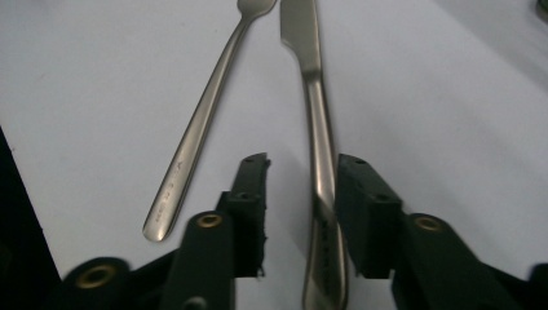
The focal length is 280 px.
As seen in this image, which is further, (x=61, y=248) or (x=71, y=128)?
(x=71, y=128)

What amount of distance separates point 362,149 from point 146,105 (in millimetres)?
115

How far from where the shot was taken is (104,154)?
145 mm

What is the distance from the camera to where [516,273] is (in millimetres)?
110

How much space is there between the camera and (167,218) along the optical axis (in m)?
0.13

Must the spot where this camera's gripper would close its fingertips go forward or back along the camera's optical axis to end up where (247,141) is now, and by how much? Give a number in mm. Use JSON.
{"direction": "forward", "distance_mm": 26}

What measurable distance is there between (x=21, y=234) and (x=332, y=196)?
15.3cm

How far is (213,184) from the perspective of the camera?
0.13m

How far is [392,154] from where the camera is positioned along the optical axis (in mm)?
129

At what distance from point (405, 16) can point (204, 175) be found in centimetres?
13.6

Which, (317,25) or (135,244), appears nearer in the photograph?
(135,244)

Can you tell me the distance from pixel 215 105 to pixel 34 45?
5.05 inches

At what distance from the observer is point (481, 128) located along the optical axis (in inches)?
5.07

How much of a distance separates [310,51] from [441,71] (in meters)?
0.07

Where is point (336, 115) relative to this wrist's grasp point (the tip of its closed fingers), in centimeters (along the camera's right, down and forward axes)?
(2.2, -2.8, 2.6)

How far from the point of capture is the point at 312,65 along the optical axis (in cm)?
14.6

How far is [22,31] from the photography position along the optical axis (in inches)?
7.02

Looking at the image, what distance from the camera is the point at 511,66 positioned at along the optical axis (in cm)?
13.7

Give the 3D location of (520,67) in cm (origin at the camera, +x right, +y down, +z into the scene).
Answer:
(12.1, -4.3, 13.6)

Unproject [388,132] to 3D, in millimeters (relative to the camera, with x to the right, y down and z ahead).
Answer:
(55, -11, 133)

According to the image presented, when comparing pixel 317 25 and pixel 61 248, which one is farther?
pixel 317 25

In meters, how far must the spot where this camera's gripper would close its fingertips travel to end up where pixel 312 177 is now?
0.02

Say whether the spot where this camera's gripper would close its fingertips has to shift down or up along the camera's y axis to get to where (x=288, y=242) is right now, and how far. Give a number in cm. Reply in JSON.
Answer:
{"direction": "down", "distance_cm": 2.9}

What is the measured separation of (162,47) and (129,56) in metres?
0.02

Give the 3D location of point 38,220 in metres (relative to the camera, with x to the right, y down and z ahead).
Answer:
(-0.118, 0.032, 0.139)
